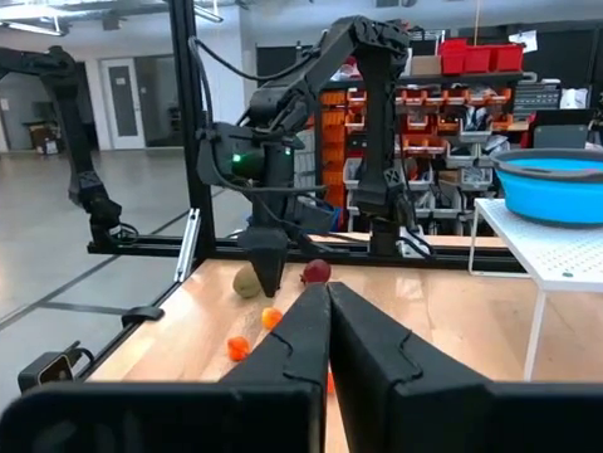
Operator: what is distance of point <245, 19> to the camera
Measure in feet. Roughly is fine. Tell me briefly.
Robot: Looks like 16 feet.
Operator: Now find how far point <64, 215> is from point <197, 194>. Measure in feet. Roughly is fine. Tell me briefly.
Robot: About 13 feet, straight-line.
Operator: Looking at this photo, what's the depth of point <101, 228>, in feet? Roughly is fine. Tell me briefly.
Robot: Roughly 3 feet from the viewpoint.
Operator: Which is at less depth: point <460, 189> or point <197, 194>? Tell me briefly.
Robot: That's point <197, 194>.
